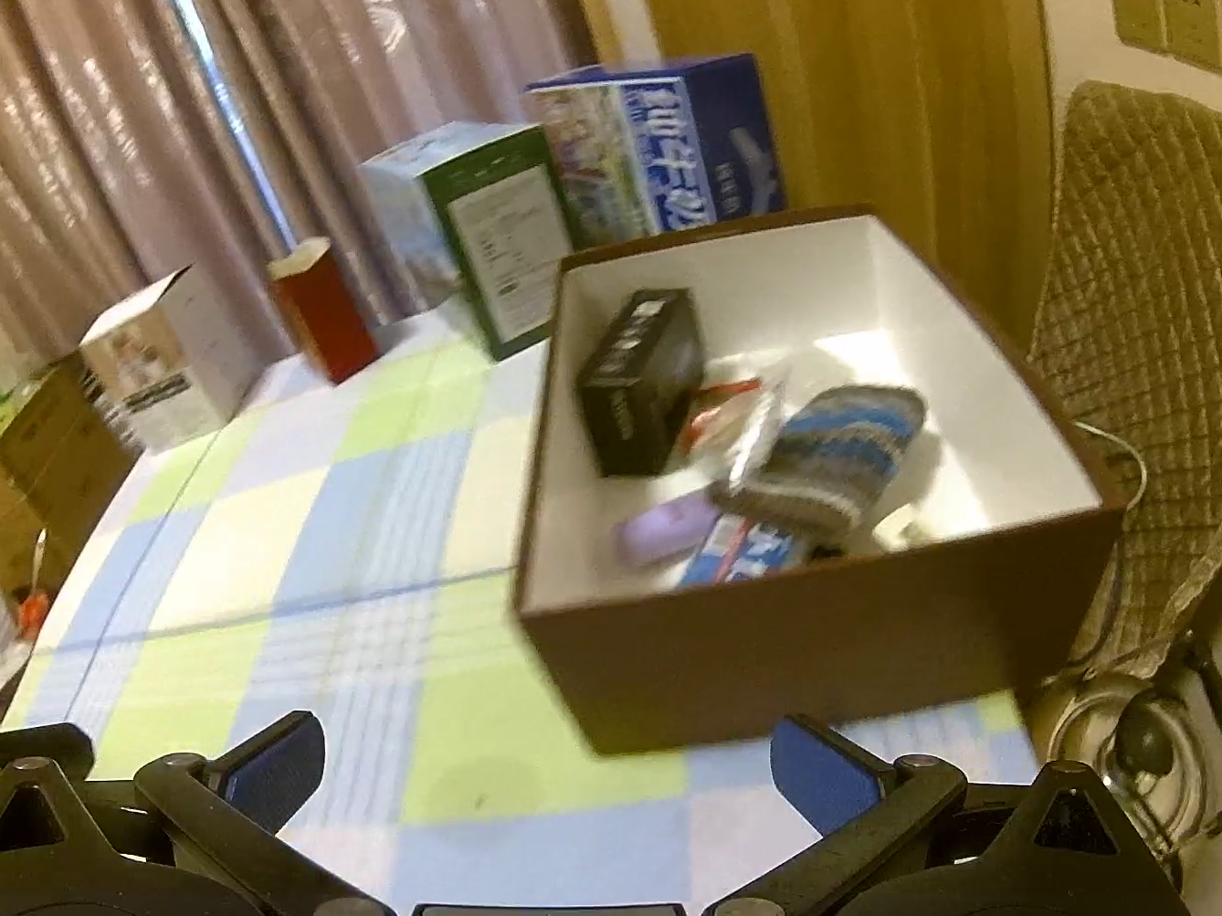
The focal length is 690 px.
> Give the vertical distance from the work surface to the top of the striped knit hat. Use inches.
2.0 in
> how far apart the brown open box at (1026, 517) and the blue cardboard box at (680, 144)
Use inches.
16.2 in
